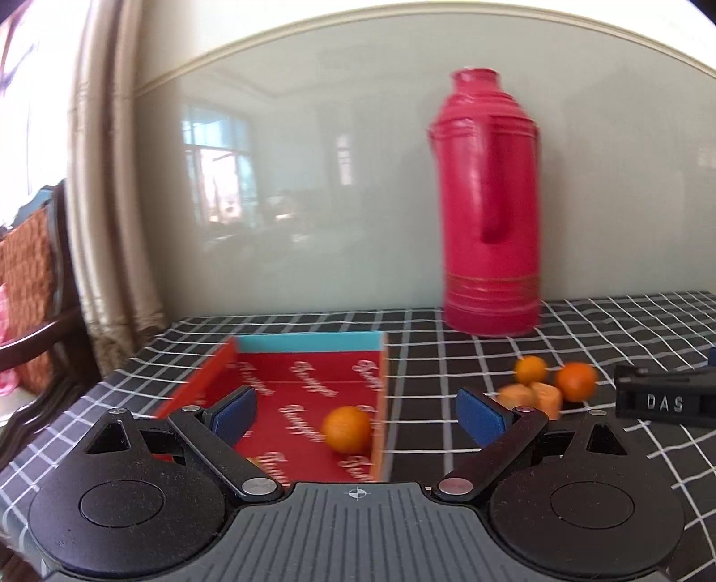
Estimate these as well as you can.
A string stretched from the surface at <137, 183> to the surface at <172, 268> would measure 19.7 cm.
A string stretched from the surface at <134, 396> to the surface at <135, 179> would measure 43.5 cm.
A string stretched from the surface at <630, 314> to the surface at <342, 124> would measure 55.4 cm.
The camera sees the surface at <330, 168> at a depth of 51.5 cm.
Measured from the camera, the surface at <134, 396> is 33.4 cm away.
